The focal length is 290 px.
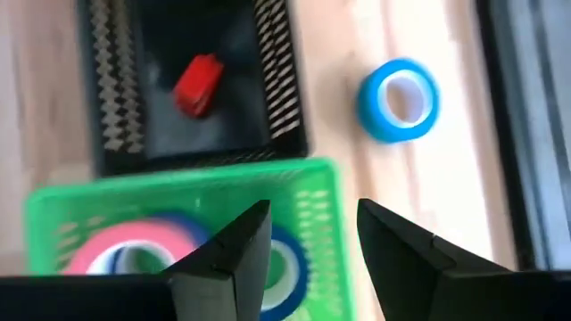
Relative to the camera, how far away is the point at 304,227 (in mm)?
198

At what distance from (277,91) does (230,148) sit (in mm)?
52

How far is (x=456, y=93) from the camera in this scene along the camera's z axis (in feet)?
0.83

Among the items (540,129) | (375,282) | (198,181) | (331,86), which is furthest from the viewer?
(540,129)

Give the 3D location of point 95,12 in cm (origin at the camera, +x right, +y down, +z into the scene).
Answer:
(-10.4, -8.0, 15.3)

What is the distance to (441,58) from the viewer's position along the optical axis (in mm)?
251

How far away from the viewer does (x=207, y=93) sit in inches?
7.49

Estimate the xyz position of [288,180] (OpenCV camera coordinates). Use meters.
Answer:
(-0.001, 0.013, 0.198)

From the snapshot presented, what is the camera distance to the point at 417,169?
0.24 meters

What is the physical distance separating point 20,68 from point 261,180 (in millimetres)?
168

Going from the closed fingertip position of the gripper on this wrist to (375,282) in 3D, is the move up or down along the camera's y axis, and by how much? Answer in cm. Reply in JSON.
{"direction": "down", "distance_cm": 1.9}

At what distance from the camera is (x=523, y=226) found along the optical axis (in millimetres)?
245

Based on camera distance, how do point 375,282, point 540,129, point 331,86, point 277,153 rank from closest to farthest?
point 375,282 → point 277,153 → point 331,86 → point 540,129

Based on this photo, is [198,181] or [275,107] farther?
[275,107]

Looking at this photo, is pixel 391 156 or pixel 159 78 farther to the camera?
pixel 391 156

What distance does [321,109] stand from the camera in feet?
0.73

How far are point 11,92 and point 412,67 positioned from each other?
0.887ft

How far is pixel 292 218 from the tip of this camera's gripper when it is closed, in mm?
101

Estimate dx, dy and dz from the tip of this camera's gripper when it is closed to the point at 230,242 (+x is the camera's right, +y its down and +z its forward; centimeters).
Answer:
(-2.5, 0.2, -3.8)

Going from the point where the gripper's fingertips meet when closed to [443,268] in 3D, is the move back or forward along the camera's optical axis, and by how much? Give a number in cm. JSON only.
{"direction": "back", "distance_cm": 5.0}

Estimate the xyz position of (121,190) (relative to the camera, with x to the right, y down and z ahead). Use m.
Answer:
(-0.083, 0.014, 0.141)

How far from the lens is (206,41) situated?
20.7 cm

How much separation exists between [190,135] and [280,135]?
63 millimetres

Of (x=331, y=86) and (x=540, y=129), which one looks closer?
(x=331, y=86)

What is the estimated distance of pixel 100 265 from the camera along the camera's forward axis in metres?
0.14

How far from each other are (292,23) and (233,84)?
0.06m

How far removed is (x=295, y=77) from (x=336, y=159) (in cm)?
8.0
